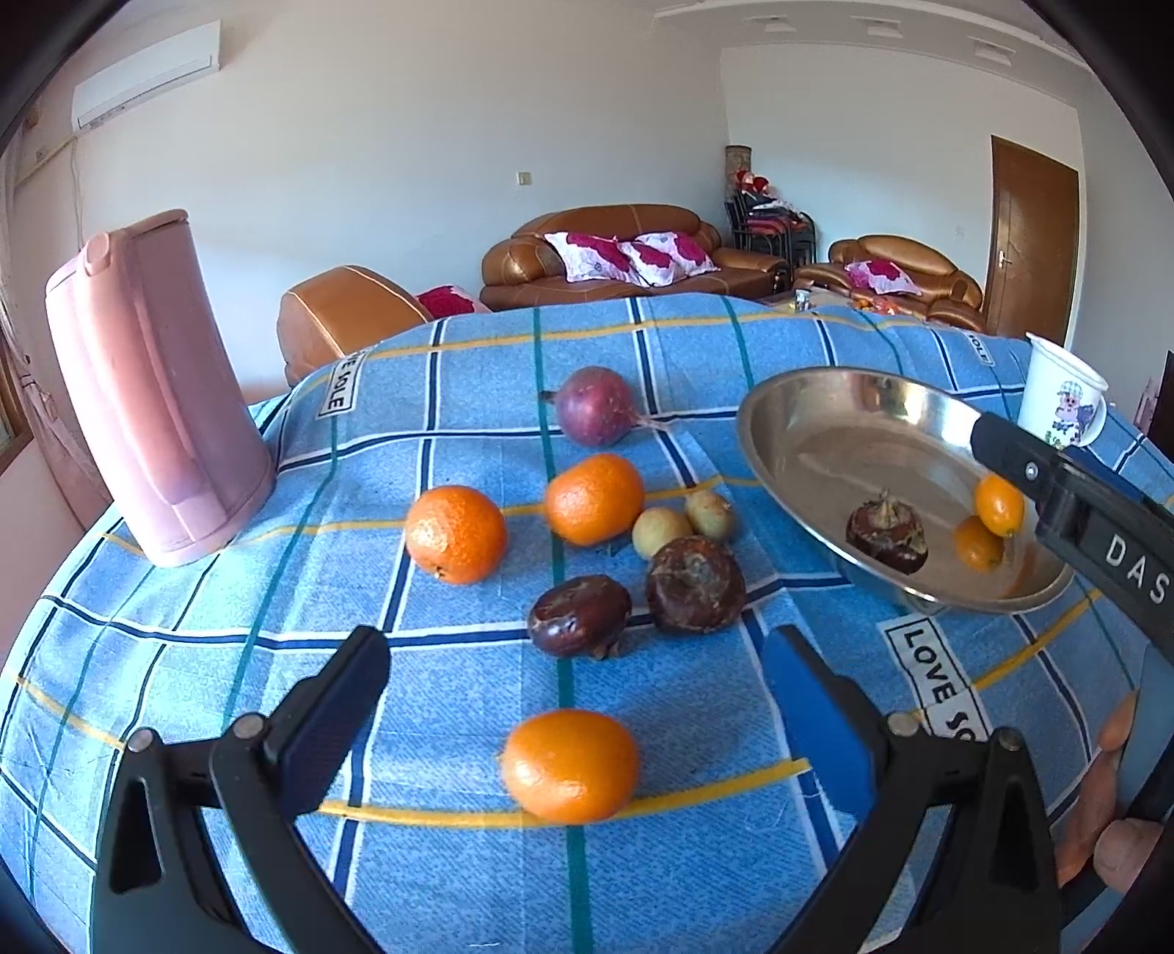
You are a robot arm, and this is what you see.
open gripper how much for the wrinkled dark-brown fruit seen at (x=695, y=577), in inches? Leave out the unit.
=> 1.5
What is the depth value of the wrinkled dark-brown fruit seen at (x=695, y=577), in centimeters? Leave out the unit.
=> 16.8
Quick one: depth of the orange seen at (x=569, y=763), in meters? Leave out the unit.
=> 0.107
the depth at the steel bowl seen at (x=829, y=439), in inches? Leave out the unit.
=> 10.8
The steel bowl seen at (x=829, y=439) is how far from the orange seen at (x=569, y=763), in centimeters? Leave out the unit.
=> 27.0
